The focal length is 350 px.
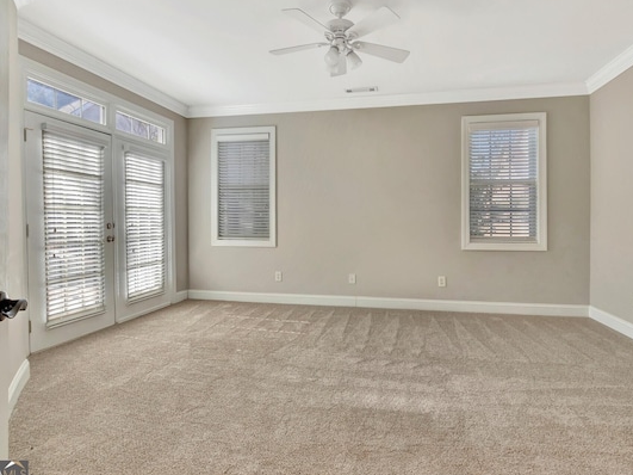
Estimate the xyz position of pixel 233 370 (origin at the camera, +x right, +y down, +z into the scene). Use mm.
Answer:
(-624, 1001, 2725)

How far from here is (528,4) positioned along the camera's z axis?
8.08 ft

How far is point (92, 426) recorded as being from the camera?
79.8 inches

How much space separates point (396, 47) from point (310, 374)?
2.89 metres

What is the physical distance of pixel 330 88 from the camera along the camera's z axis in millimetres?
4200

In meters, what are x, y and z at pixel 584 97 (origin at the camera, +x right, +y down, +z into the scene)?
(3.09, -1.62, 3.90)

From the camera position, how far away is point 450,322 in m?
3.86

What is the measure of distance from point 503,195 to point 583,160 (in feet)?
3.04

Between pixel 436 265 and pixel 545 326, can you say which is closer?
pixel 545 326

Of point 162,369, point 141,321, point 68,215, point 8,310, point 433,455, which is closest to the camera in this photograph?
point 8,310

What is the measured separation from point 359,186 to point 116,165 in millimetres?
2778

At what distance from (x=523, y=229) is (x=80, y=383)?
4.56 m

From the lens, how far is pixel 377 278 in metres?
4.57

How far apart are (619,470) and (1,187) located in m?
2.55

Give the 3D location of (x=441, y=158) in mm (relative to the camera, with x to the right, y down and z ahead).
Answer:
(1563, -989, 4316)

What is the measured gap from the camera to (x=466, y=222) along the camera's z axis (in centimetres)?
425

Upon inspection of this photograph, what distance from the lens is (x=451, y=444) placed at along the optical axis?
1.77 metres

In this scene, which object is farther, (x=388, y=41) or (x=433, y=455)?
(x=388, y=41)

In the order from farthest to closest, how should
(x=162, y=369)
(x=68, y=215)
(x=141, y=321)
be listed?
(x=141, y=321)
(x=68, y=215)
(x=162, y=369)

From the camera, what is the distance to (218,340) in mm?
3390

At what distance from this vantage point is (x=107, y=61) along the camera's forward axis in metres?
3.59

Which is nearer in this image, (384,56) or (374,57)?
(384,56)

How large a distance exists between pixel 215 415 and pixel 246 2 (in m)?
2.78
